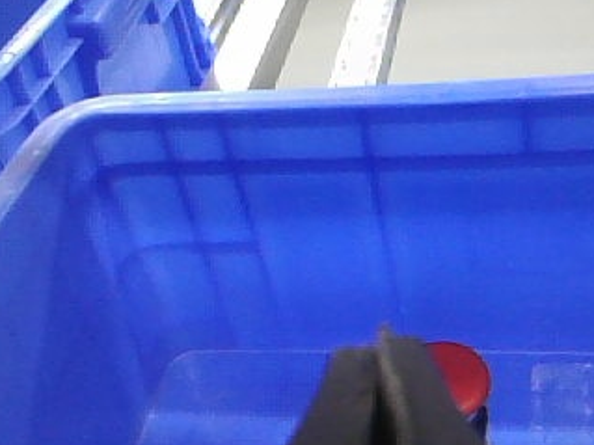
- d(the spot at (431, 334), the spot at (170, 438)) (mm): 138
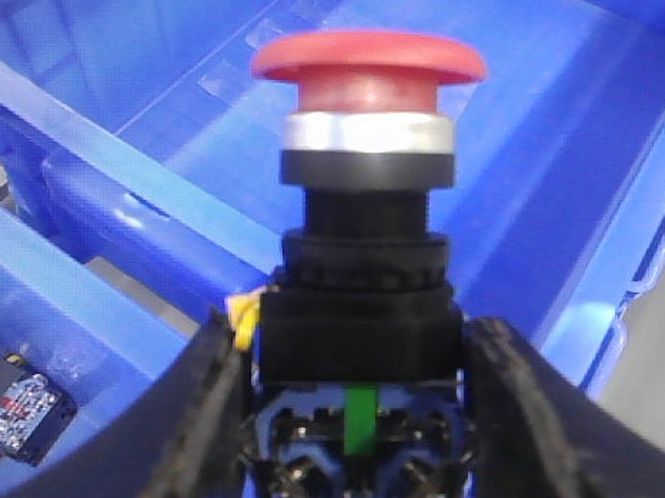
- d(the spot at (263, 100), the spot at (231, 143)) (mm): 44
